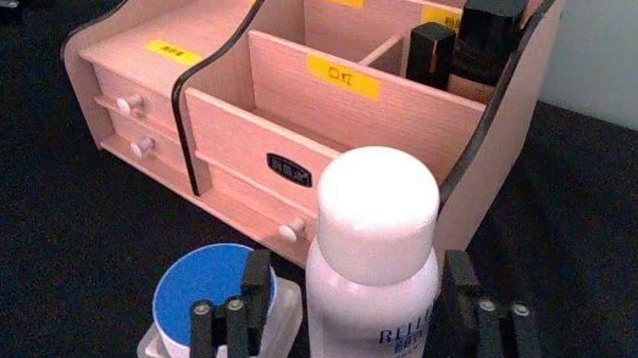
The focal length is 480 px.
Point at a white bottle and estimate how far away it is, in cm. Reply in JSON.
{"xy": [371, 267], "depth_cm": 13.4}
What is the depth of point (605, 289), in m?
0.274
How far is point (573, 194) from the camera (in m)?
0.335
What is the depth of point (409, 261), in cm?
13.5
